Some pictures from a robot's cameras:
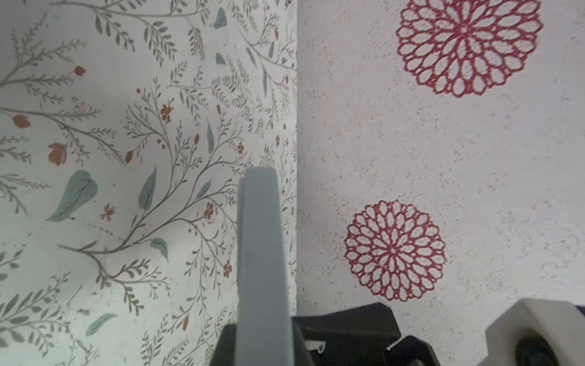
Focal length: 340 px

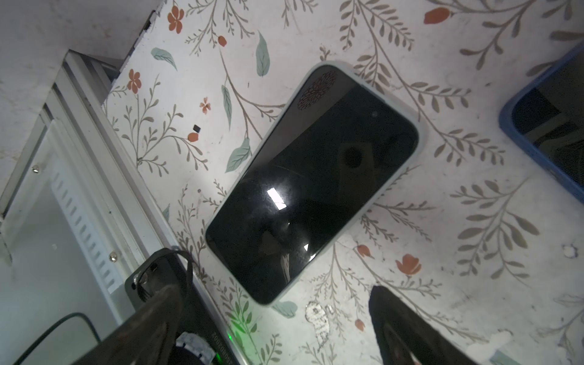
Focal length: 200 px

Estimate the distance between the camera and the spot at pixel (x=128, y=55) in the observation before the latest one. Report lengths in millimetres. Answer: ~216 mm
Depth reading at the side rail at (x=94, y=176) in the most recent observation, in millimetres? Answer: ~216 mm
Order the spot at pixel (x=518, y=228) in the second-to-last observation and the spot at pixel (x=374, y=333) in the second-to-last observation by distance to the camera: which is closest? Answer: The spot at pixel (x=374, y=333) in the second-to-last observation
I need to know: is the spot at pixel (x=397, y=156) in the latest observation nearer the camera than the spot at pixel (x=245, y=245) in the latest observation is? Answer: Yes
